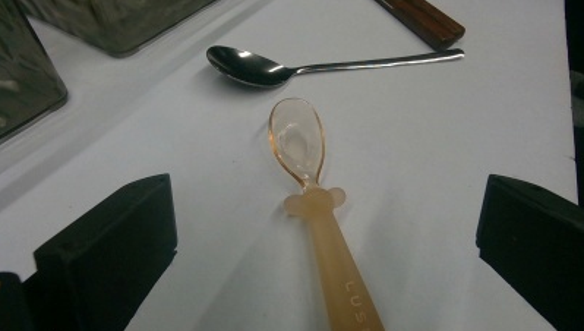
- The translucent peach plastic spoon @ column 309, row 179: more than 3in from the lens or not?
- yes
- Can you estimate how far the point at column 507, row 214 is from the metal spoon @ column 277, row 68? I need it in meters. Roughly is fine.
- Looks like 0.15m.
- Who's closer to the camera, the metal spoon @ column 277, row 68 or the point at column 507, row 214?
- The point at column 507, row 214 is in front.
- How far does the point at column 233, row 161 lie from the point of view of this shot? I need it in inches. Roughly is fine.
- It's 6in away.
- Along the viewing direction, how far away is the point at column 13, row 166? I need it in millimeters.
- Its depth is about 146mm.
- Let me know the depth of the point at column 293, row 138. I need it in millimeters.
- 172mm.
